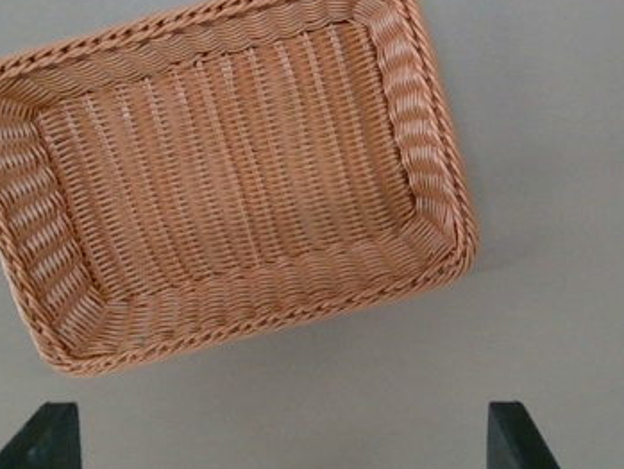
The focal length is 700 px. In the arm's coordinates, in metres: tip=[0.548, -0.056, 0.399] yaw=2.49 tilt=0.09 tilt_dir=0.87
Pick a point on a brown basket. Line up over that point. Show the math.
Brown basket: at (226, 167)
Spot straight below the gripper: (318, 149)
Gap right in the image ≈ -0.074 m
Gap up in the image ≈ -0.013 m
Image right, in the arm's axes = (cos(yaw), sin(yaw)) = (cos(2.49), sin(2.49)) = (-0.795, 0.606)
Image up, in the arm's axes = (-sin(yaw), cos(yaw)) = (-0.606, -0.795)
Move = gap right × image right + gap up × image up = -0.074 × (-0.795, 0.606) + (-0.013) × (-0.606, -0.795) = (0.067, -0.035) m
Target = tip + move = (0.548, -0.056) + (0.067, -0.035) = (0.615, -0.091) m
Distance to move = √(0.067² + (-0.035)²) = 0.076 m
Lined up before moving (within 0.02 m)? 0.076 ≥ 0.02, so no
